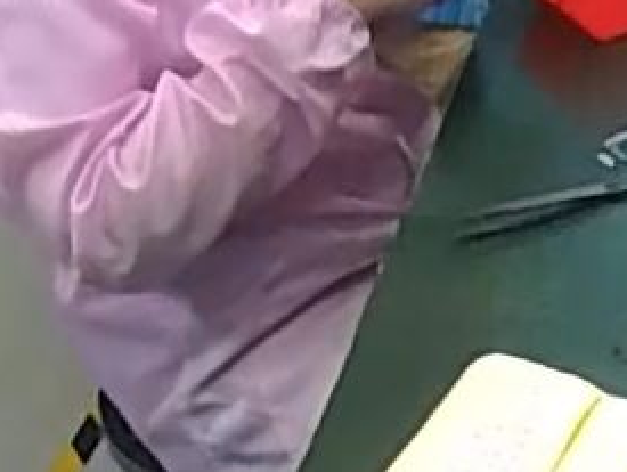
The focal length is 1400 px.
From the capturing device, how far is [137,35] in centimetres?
90.9

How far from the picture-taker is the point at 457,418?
605 mm

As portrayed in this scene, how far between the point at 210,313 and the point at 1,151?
209 millimetres

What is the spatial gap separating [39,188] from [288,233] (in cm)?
20.7

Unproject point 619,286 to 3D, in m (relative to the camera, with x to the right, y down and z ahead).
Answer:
(0.149, 0.025, 0.676)

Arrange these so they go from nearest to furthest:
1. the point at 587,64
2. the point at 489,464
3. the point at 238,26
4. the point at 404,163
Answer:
the point at 489,464
the point at 238,26
the point at 587,64
the point at 404,163

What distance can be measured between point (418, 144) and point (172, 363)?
25.2 centimetres

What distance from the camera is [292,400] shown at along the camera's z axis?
1026mm

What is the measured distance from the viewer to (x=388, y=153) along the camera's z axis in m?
1.065

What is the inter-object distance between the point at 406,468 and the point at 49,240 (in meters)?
0.406

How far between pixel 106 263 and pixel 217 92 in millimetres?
131

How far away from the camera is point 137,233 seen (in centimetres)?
88.4

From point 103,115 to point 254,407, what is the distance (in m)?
0.253

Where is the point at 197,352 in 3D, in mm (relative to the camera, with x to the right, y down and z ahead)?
(-85, 85, 1035)

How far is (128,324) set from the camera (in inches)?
41.62

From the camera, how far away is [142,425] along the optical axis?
1.113 metres

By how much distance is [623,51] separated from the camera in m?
0.968

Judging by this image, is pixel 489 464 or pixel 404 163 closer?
pixel 489 464

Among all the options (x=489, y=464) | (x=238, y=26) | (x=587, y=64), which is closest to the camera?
(x=489, y=464)

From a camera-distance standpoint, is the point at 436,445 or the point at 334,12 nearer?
the point at 436,445

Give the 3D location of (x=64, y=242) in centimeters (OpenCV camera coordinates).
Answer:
(-15.7, 0.4, 90.3)

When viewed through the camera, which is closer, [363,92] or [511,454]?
[511,454]

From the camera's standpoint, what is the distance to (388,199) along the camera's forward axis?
107.7 cm
